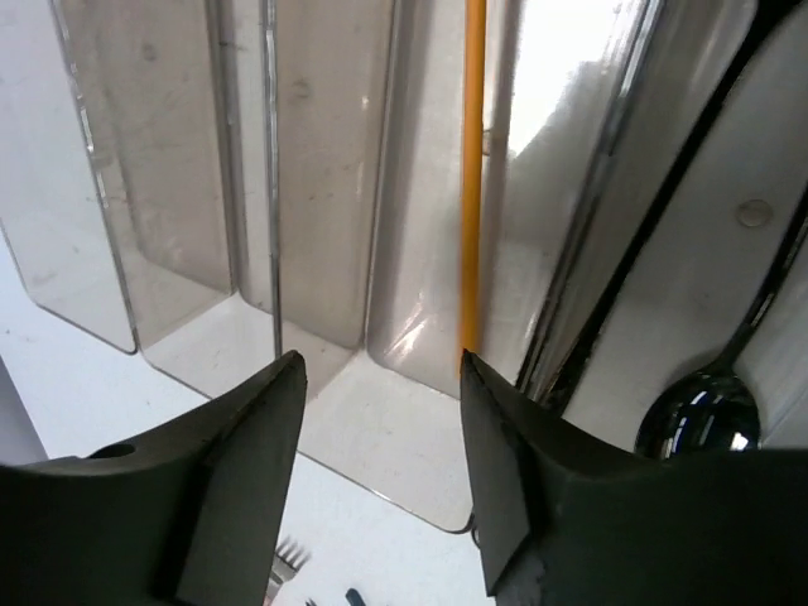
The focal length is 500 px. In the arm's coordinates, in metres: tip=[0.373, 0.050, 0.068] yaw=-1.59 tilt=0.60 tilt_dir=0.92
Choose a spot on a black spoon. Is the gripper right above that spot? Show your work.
Black spoon: pixel (705, 410)
Going straight down, the gripper lands at: (458, 287)
Gap right in the image ~ 0.089 m
Gap up in the image ~ -0.011 m
Image right, in the arm's axes = (cos(yaw), sin(yaw)) = (cos(-1.59), sin(-1.59)) = (-0.019, -1.000)
Image up, in the arm's axes = (-sin(yaw), cos(yaw)) = (1.000, -0.019)
Move = gap right * image right + gap up * image up = 0.089 * (-0.019, -1.000) + (-0.011) * (1.000, -0.019) = (-0.013, -0.089) m
Goal = tip + move = (0.373, 0.050) + (-0.013, -0.089) = (0.360, -0.039) m
Distance to move = sqrt((-0.013)**2 + (-0.089)**2) = 0.090 m
Lined up (within 0.02 m)? 0.090 >= 0.02, so no
